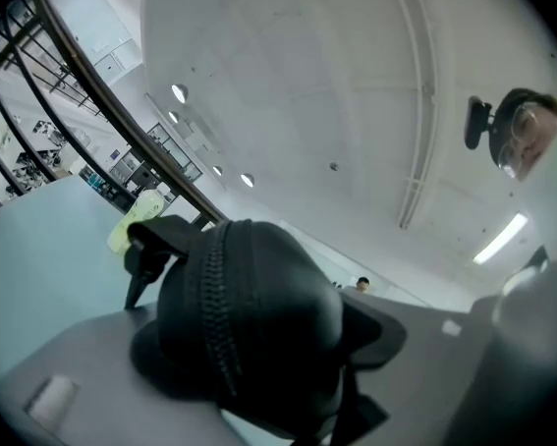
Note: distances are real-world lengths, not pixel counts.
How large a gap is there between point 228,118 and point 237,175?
9.793 ft

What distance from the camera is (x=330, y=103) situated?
2.206m

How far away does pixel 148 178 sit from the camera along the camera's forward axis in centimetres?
523.6

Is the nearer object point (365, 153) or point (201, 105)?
point (365, 153)

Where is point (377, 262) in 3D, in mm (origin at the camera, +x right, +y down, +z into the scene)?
(2206, 895, 2923)

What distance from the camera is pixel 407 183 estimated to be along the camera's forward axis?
2342 mm

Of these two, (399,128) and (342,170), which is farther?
(342,170)

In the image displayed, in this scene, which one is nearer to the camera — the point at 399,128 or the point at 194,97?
the point at 399,128

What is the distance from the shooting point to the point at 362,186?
328.7 centimetres

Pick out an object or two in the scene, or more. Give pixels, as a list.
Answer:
- zipper (217, 302)

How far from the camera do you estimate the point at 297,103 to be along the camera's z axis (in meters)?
2.622

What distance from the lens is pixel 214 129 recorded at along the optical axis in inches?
202.26

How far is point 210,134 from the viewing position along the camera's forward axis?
5.365 meters

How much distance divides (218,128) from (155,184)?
3911 mm

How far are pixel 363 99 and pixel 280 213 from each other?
3734mm

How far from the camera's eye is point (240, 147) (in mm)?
5217

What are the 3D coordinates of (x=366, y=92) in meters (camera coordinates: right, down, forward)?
(1.403, -2.013, 1.648)

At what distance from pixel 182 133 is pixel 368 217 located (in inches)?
294.00
